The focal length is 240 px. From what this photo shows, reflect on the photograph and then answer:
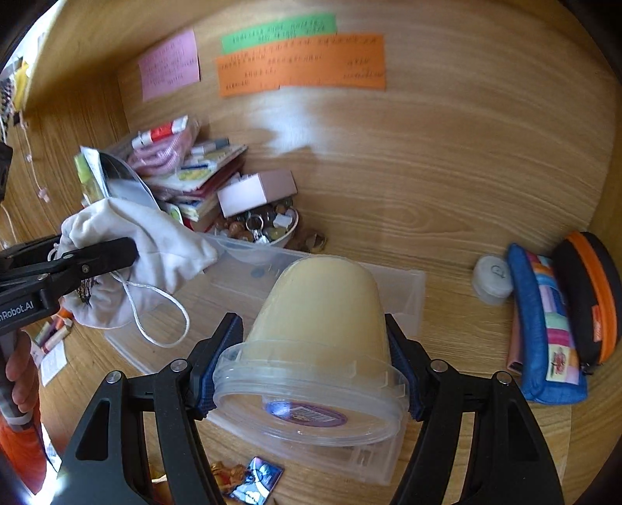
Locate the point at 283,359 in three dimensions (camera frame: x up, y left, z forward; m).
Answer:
(-0.028, 0.006, 0.062)

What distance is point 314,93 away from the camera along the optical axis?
0.715ft

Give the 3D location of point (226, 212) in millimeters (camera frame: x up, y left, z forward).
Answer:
(57, 100, 281)

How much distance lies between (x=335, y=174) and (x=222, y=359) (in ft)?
0.837

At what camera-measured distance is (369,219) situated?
0.986ft

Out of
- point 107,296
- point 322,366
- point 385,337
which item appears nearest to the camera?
point 322,366

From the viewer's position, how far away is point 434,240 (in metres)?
0.281

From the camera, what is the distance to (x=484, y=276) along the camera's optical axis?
23.6 centimetres

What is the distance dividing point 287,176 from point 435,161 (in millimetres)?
179

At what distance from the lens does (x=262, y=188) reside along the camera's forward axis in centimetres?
24.5

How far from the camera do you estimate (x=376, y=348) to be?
7.3cm

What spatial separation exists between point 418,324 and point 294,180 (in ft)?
0.766

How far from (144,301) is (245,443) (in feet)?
0.476

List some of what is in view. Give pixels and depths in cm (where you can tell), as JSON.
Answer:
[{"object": "small round white box", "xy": [491, 278], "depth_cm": 23.0}, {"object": "blue pouch", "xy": [544, 322]}, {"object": "black-orange case", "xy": [587, 295]}, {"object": "cream plastic tub", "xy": [318, 319], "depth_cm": 7.6}, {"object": "bin", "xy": [404, 295], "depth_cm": 20.3}]

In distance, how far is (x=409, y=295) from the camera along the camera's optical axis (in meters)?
0.198

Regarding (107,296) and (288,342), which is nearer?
(288,342)

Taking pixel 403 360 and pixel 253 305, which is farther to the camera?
pixel 253 305

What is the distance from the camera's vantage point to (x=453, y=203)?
0.240 meters
